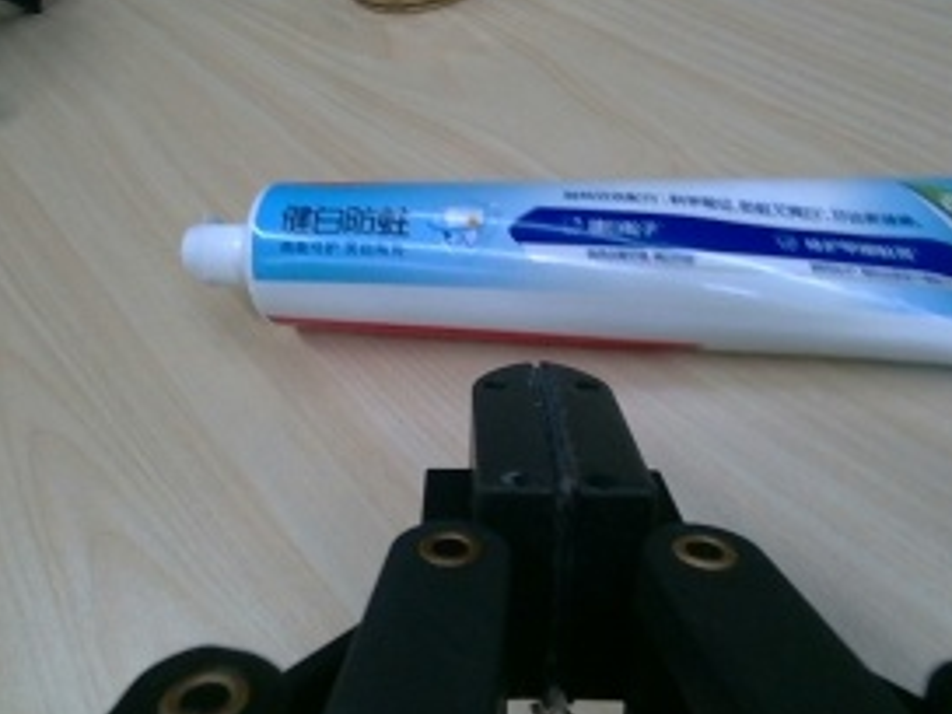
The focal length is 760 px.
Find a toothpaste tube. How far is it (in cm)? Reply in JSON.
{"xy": [876, 267], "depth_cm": 16.7}
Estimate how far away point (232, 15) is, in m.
0.318
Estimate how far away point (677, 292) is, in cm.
17.1
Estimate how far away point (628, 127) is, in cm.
23.1
